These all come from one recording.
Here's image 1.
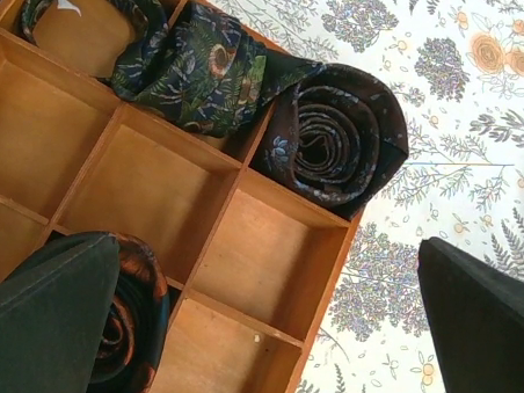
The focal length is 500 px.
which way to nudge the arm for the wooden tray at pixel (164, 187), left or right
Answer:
Looks like left.
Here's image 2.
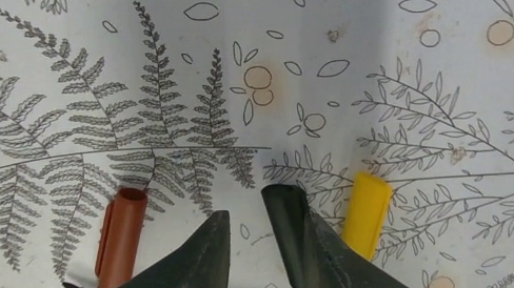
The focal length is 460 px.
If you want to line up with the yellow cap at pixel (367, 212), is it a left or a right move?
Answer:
Should be right.
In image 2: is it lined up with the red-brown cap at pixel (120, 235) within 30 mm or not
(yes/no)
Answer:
no
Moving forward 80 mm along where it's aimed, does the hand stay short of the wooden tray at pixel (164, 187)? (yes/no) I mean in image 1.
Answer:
yes
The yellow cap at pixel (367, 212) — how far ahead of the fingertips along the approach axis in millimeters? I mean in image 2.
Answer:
Close to 7 mm.
